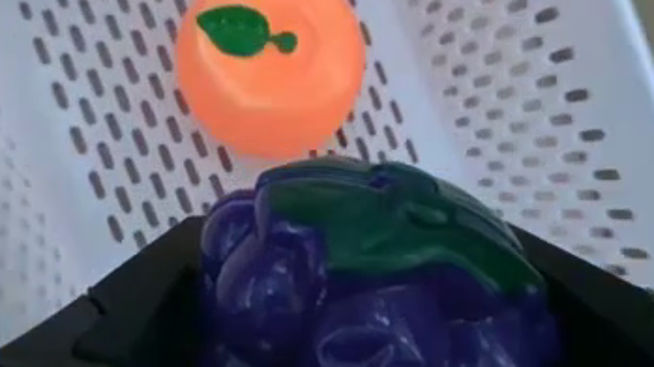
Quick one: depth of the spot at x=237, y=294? 75 mm.
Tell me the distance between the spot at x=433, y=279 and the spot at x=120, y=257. 134 mm.
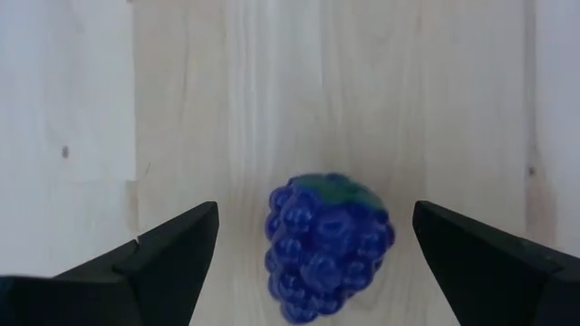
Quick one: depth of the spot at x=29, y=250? 157 mm.
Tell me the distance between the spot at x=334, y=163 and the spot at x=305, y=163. 15 mm.
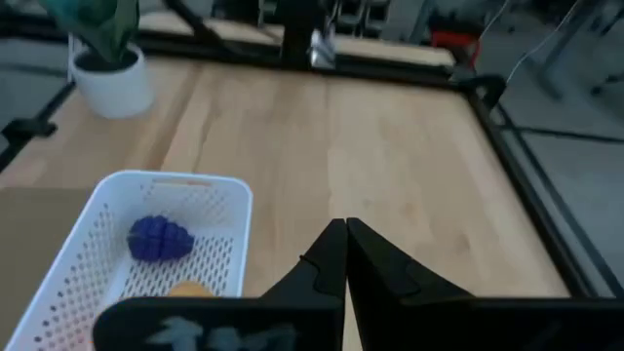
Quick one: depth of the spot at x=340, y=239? 86 mm.
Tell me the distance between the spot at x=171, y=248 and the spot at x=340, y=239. 281 mm.
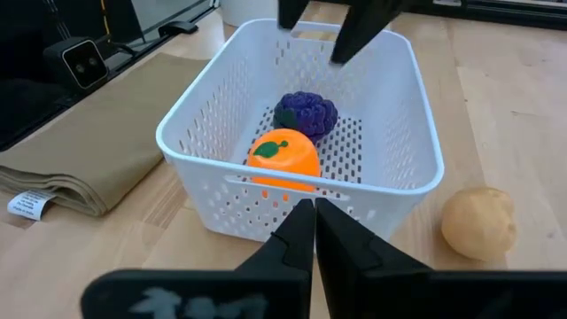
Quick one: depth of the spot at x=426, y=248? 197 mm.
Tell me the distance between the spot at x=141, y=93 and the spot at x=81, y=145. 93 mm.
